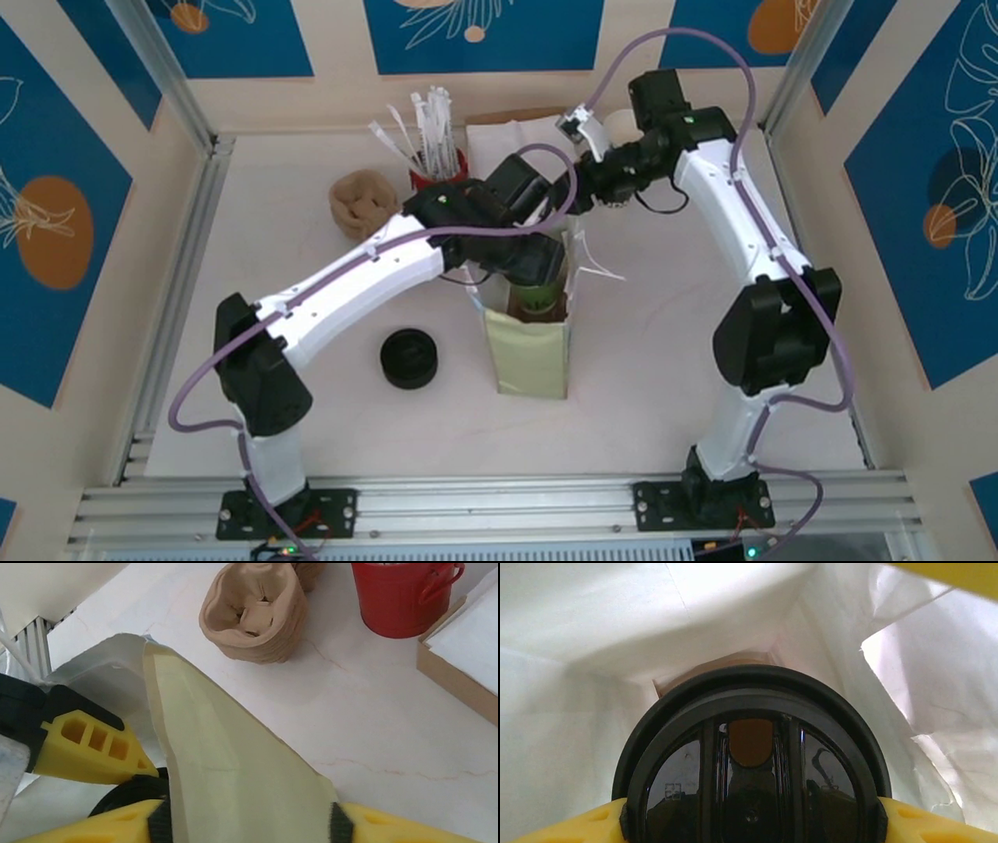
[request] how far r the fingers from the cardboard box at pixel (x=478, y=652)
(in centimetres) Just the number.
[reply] 27.5
